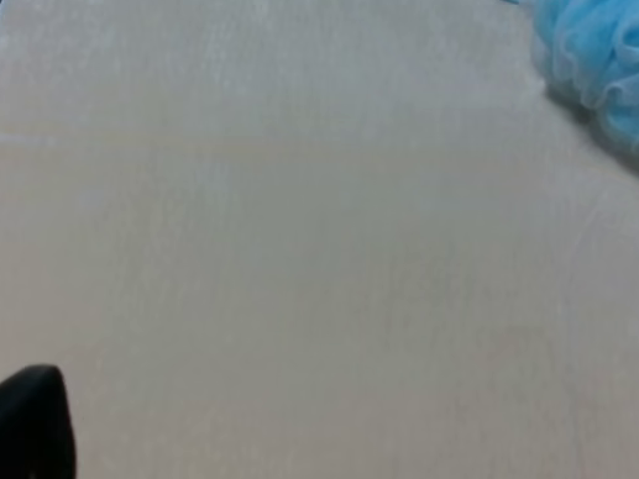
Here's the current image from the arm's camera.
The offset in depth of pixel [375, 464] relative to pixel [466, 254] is -6 centimetres.
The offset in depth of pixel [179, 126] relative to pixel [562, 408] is 11 centimetres.
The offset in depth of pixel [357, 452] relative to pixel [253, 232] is -7 centimetres.
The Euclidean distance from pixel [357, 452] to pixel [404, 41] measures 27 centimetres.
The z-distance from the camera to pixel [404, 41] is 48 centimetres.
